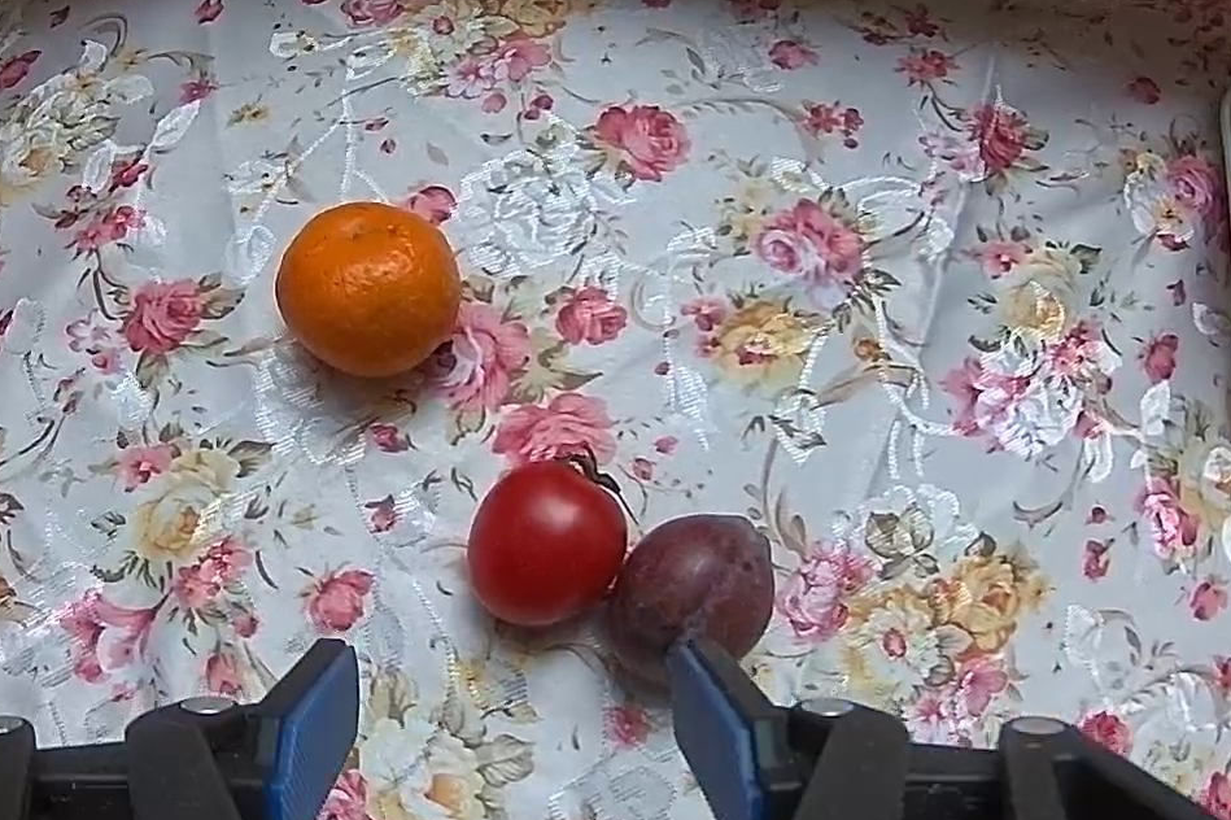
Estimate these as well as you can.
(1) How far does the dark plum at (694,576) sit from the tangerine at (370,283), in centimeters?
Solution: 10 centimeters
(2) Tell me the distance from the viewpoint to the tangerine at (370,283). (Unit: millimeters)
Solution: 216 millimeters
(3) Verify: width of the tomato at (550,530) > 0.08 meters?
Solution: no
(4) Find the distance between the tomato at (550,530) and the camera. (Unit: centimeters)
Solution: 21 centimeters
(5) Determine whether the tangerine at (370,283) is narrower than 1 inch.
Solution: no
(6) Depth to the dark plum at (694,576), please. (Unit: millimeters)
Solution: 204 millimeters
